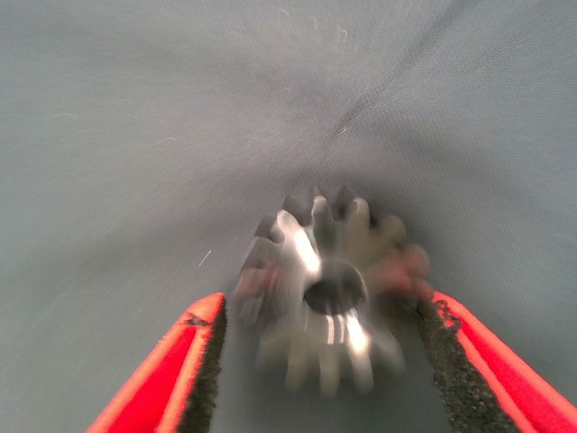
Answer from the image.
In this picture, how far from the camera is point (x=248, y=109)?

Roughly 12.0 cm from the viewpoint.

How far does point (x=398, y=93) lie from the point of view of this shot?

11.9 cm, roughly.

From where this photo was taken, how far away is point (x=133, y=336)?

Roughly 13.3 cm from the viewpoint.

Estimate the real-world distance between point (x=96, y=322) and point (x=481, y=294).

Best guess: 14.9 cm.

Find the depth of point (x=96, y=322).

The camera is 13.2 cm from point (x=96, y=322).

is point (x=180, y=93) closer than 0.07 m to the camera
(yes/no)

no

